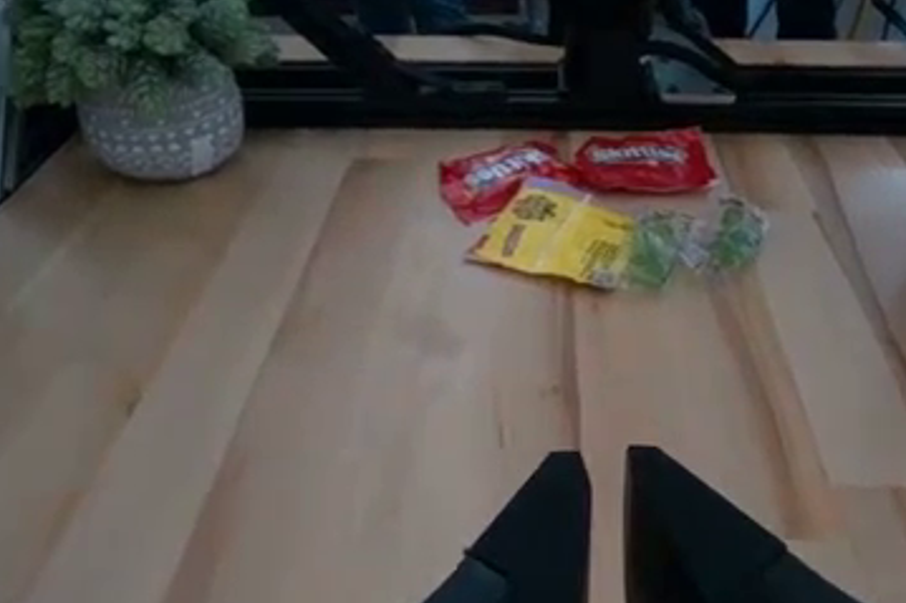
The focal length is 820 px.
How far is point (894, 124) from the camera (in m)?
0.54
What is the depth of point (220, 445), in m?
0.32
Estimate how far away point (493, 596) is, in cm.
6.7
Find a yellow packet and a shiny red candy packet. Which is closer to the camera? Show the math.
Yellow packet: pixel (556, 235), depth ≈ 42.4 cm
Shiny red candy packet: pixel (644, 162), depth ≈ 48.8 cm
Comparison: 42.4 < 48.8
Answer: yellow packet
